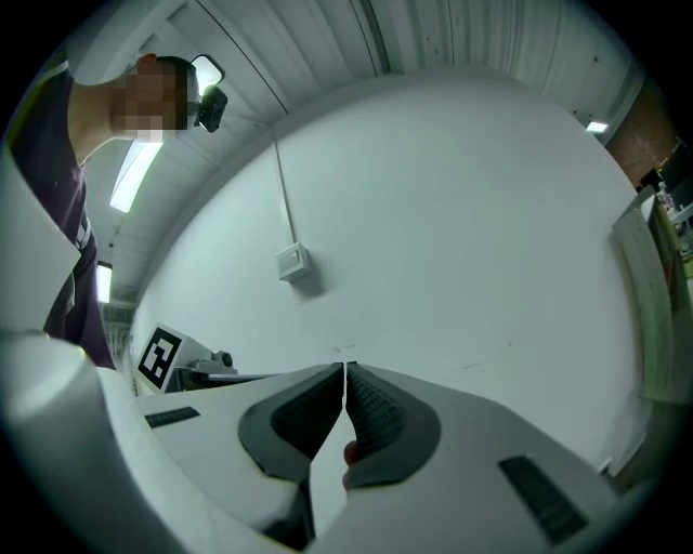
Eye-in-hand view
The spot at 323,239 has a depth from the camera of 478 millimeters.
Of the spot at 365,187 and the spot at 428,302, the more distant from the viewpoint is the spot at 365,187.
From where the picture was taken, the spot at 386,249 is about 412 millimeters away.
The spot at 210,193 and the spot at 403,337 differ in depth, and the closer of them is the spot at 403,337.
The vector from the spot at 210,193 to the spot at 428,302 has a length of 1496 millimeters.
The spot at 436,377 is at a depth of 307 millimeters.
